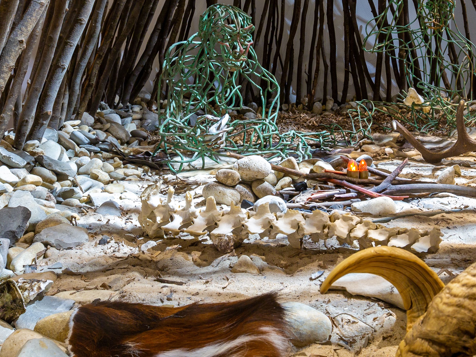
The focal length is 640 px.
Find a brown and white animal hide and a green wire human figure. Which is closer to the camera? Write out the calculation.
Brown and white animal hide: pixel (179, 347), depth ≈ 101.1 cm
Green wire human figure: pixel (217, 90), depth ≈ 274.3 cm
Depths: 101.1 < 274.3
Closer to the camera: brown and white animal hide
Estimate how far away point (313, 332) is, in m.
1.080
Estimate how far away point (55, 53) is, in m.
2.242
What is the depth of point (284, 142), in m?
2.800
